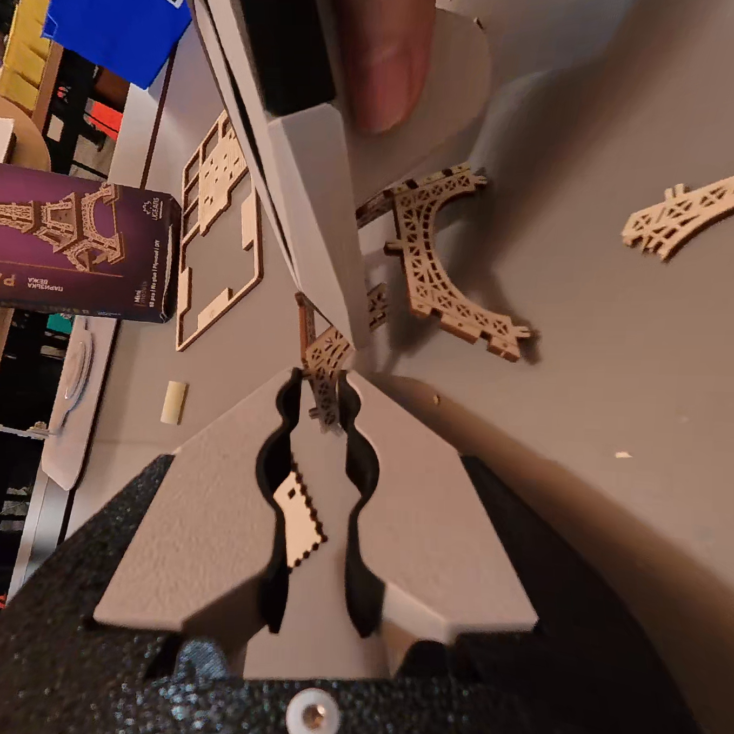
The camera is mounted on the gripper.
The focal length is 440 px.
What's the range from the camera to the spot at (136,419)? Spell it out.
Two hundred ninety-three millimetres
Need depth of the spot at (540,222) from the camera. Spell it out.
One hundred thirty-one millimetres
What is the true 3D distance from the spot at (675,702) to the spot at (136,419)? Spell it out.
Three hundred fifteen millimetres
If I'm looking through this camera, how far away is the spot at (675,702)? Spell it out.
Fifty-five millimetres
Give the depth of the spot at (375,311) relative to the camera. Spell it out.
One hundred thirty-nine millimetres
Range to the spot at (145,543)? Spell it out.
Sixty-eight millimetres
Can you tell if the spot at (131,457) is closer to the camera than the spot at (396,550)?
No
